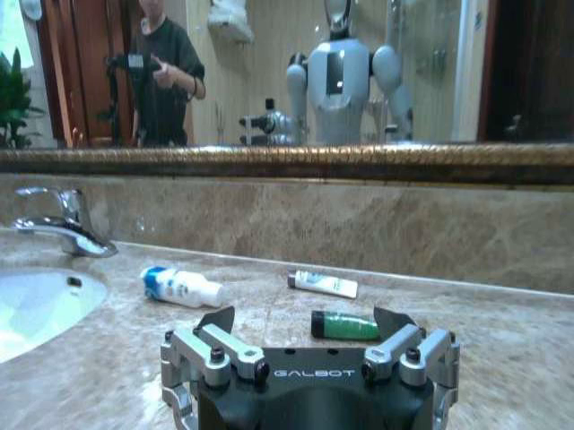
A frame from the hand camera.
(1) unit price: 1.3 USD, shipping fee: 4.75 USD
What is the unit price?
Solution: The unit price is 1.3 USD.
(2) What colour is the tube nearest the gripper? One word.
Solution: Green
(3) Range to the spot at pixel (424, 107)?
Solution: around 2.305 m
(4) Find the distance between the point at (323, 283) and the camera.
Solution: around 0.475 m
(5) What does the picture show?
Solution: A robot gripper is held over a marble bathroom counter with a few toiletries, a sink and a tap, below a mirror.
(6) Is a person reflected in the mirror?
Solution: Yes, on the left side.
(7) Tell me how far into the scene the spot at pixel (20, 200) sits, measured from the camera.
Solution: around 0.864 m
